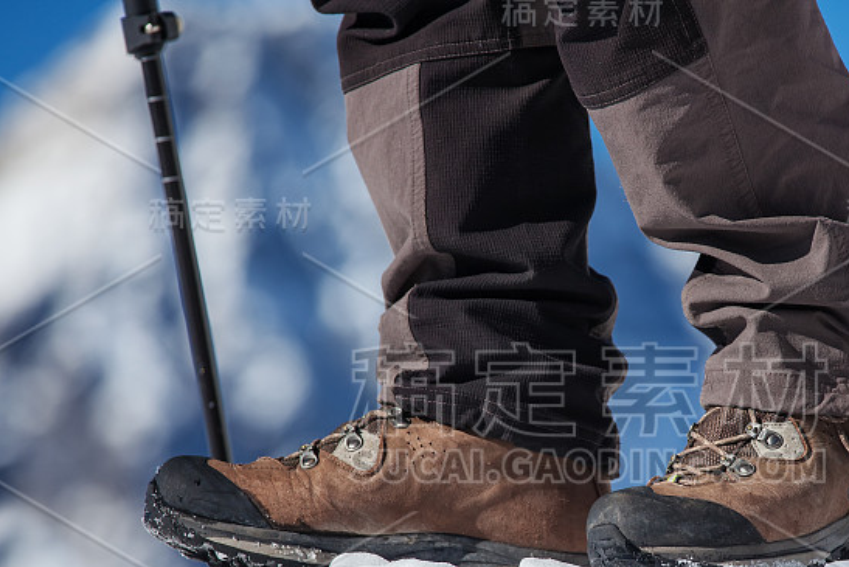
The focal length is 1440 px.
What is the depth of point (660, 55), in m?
0.789
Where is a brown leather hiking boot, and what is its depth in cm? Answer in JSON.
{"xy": [376, 502], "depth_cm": 86.5}
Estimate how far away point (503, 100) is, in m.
0.885
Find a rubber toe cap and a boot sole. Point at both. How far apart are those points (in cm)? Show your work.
Rubber toe cap: pixel (671, 521), depth ≈ 78.2 cm
Boot sole: pixel (320, 550), depth ≈ 86.6 cm
Gap across the image ≈ 20.7 cm
Depth gap = 86.6 - 78.2 = 8.4 cm
Total distance = √(gap across the image² + depth gap²) = √(20.7² + 8.4²) = 22.3 cm
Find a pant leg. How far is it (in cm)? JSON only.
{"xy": [489, 249], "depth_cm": 88.3}
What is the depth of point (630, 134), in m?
0.807
